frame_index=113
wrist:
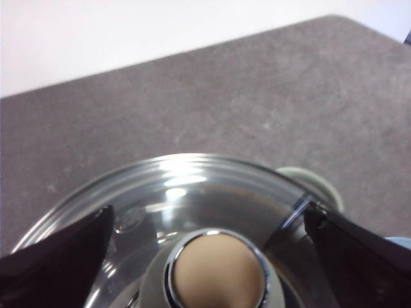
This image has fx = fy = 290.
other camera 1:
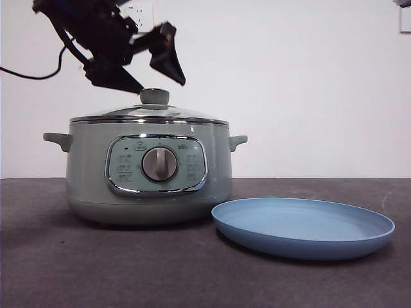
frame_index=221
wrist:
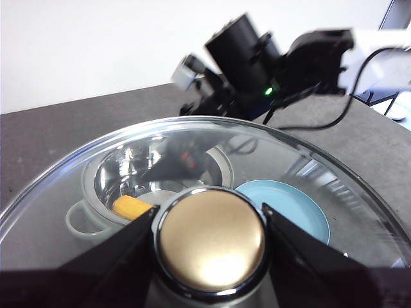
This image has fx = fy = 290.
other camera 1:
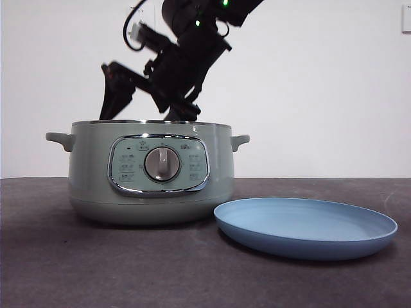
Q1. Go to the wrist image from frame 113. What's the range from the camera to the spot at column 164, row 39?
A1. 24.0 inches or so.

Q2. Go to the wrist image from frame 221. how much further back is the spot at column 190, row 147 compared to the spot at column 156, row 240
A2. Looks like 4.6 inches.

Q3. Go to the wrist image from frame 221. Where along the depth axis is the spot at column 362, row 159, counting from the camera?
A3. It's about 30.2 inches away.

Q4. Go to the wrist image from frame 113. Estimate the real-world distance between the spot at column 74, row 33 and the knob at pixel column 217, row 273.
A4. 20.3 inches or so.

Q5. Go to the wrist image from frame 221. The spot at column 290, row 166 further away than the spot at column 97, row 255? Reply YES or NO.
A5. YES.

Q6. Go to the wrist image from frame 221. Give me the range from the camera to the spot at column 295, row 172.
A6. Depth: 8.2 inches.

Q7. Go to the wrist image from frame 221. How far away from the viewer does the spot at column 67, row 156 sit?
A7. I'd estimate 7.3 inches.

